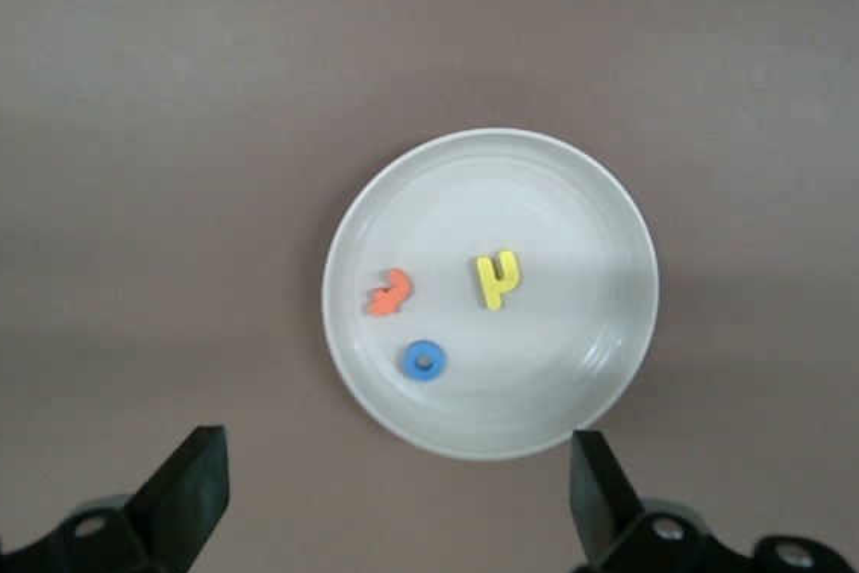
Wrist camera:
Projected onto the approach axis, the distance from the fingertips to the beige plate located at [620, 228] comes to 191 millimetres.
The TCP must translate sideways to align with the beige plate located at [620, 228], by 118 millimetres to the right.
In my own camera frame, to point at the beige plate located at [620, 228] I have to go up.
